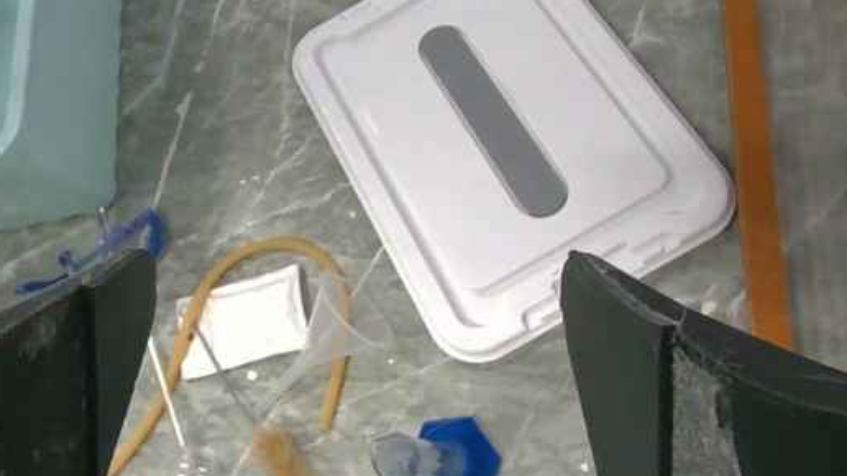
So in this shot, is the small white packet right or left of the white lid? Left.
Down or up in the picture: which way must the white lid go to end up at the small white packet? Down.
